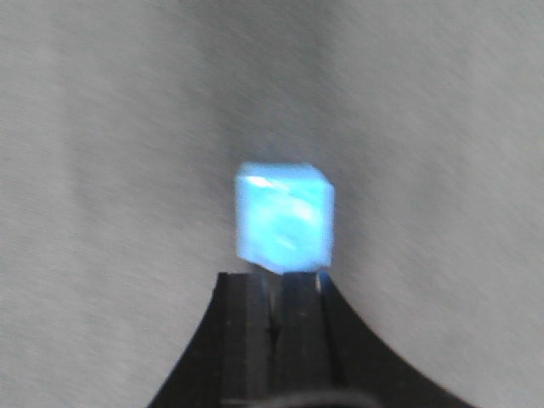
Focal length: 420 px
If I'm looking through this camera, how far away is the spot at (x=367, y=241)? 196 mm.
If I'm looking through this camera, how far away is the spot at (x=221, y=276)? 107 mm.
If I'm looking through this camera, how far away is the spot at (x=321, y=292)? 100 mm.
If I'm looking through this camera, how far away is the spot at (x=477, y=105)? 182 mm.
